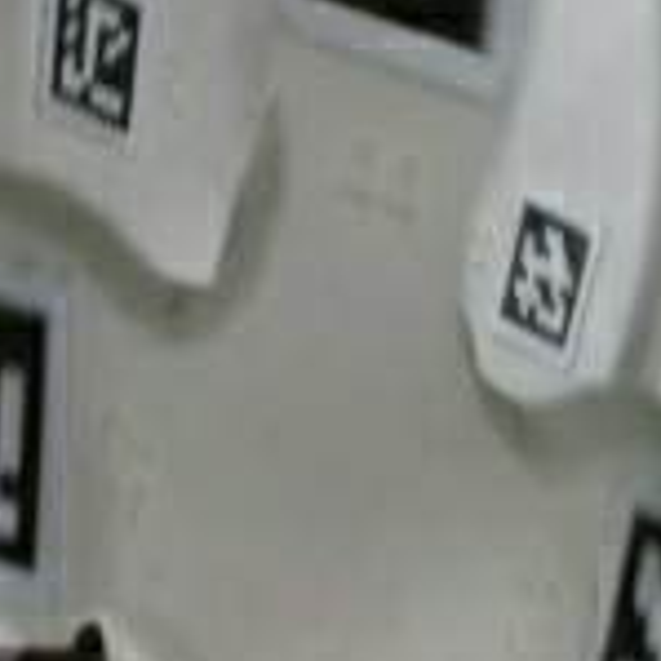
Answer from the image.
A string stretched from the spot at pixel x=42, y=6 to the spot at pixel x=241, y=317 would measure 0.13 m.
In camera coordinates, the spot at pixel x=281, y=117 has a depth of 0.08 m.
Relative to the camera, the spot at pixel x=184, y=370 sits at a depth of 0.08 m.
The range from the camera to the spot at pixel x=117, y=104 is 0.19 m.
The depth of the spot at pixel x=374, y=636 is 0.09 m.
The direct distance between the spot at pixel x=153, y=410 and the spot at pixel x=117, y=104 works out to 0.12 m.
The front-to-back separation from the spot at pixel x=241, y=317 back to the spot at pixel x=42, y=6 is 0.10 m.
